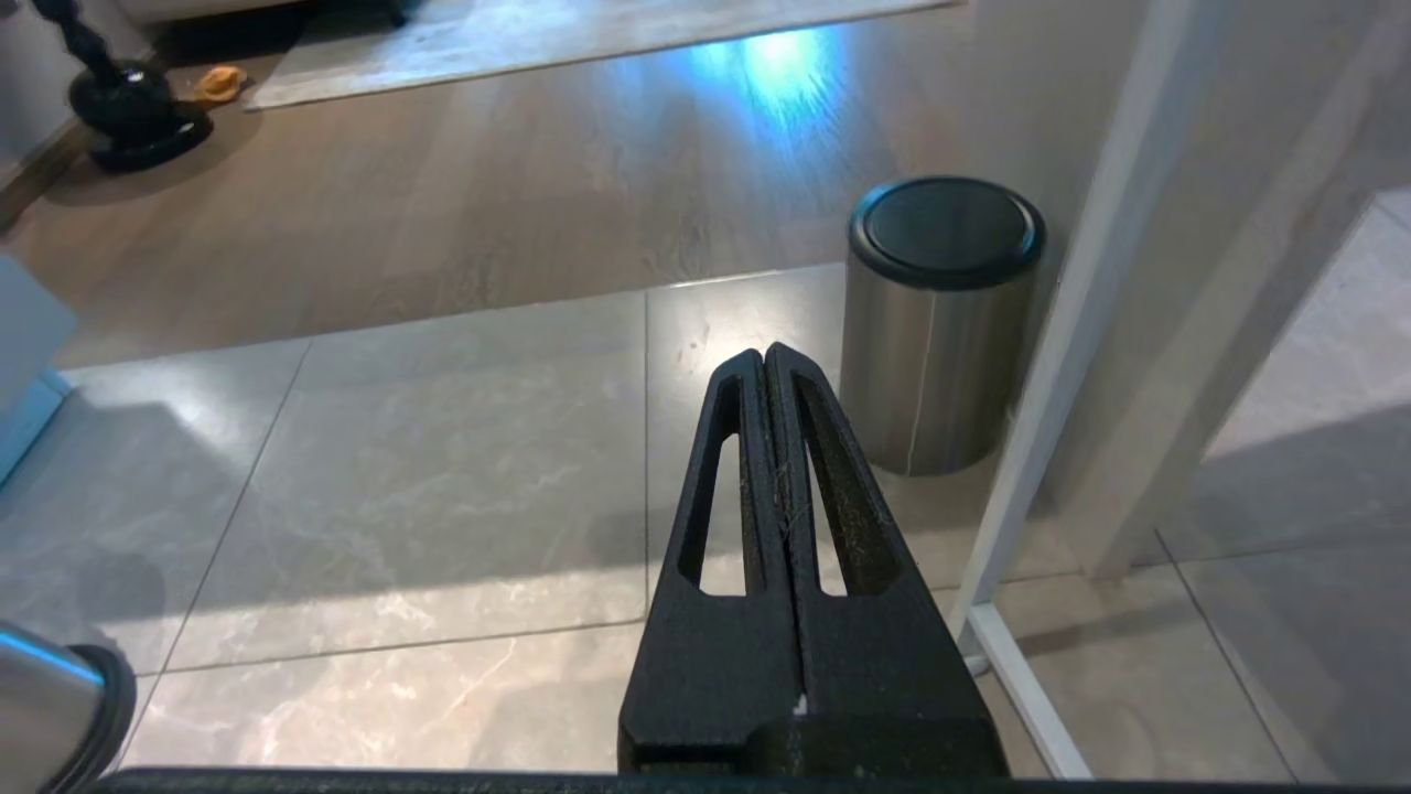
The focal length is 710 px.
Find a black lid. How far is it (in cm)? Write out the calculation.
Location: (948, 234)
Opposite edges: (849, 233), (1044, 233)
Size in the image = 1044 − 849 = 195 px
True size ≈ 19.7 cm
Depth = focal length × true size / size in the image = 710 × 19.7 / 195 = 71.7 cm
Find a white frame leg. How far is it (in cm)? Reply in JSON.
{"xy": [1047, 441], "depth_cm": 45.2}
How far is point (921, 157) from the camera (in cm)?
133.2
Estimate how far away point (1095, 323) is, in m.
0.38
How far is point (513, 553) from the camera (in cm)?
86.8
